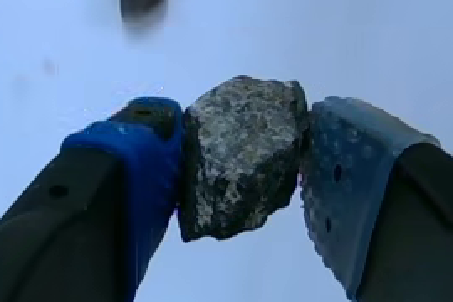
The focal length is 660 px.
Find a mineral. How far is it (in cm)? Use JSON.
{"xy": [240, 153], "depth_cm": 13.2}
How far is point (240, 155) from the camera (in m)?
0.132
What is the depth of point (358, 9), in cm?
25.6
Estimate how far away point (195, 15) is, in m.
0.259
